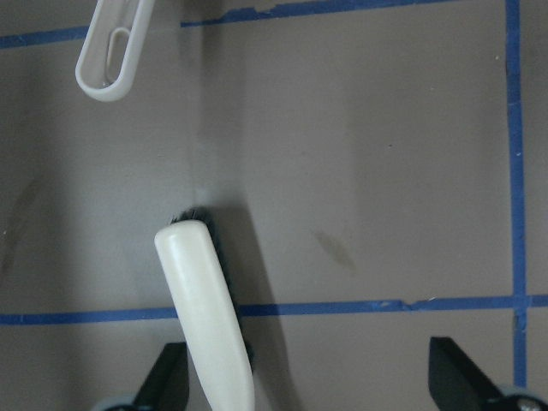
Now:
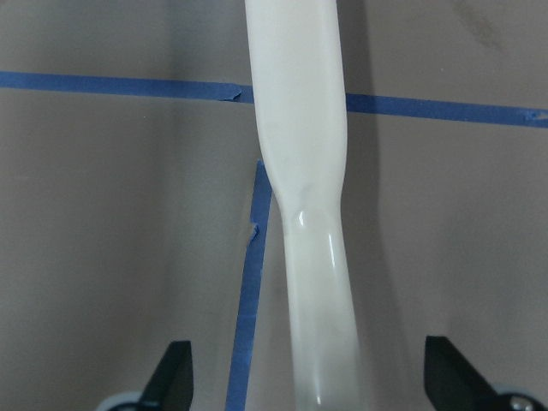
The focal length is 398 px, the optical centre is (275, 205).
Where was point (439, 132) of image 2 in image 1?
[319, 324]
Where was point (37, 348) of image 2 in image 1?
out of view
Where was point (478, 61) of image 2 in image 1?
[338, 273]
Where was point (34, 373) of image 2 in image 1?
out of view
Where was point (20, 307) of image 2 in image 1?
out of view
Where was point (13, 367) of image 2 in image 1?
out of view
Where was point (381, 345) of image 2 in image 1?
out of view
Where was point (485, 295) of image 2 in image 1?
out of view
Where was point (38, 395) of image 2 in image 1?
out of view
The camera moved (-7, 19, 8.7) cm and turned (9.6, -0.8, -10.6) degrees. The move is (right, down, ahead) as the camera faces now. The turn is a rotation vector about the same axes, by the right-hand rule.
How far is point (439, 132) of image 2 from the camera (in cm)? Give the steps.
Match in image 1: (319, 324)
Lens distortion: small
Corrected for the turn = (319, 324) rotated by (-9.6, 0.8, 10.6) degrees = (297, 408)
Disparity in y = 408 - 132 = 276 px
Pixels from centre = 408 - 205 = 203 px
Depth = (focal length * move down - pixels from centre * move ahead) / disparity = (398 * 19 - 203 * 8.7) / 276 = (7562 - 1766.1) / 276 = 5795.9 / 276 = 21.0 cm
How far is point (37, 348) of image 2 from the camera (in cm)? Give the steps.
Match in image 1: out of view, so can't triangulate
Depth by eye ≈ 21.6 cm
